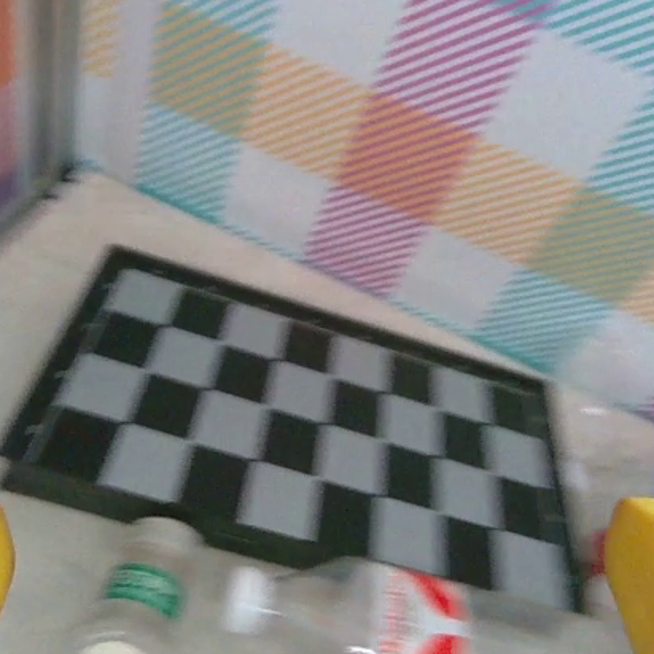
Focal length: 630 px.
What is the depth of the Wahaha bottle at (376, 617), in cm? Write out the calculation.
Actual span: about 12.5 cm
Edge pixels: (224, 614), (468, 620)
Apparent span = sqrt((468 - 224)^2 + (620 - 614)^2) = 244 px
Depth = focal length * actual span / apparent span = 630 * 12.5 / 244 = 32.3 cm
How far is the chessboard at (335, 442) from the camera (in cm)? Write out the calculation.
Actual span: about 34.8 cm
Edge pixels: (46, 364), (563, 505)
Apparent span = sqrt((563 - 46)^2 + (505 - 364)^2) = 536 px
Depth = focal length * actual span / apparent span = 630 * 34.8 / 536 = 40.9 cm
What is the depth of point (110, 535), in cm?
35.6
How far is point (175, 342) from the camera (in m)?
0.414
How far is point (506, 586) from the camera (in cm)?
36.5
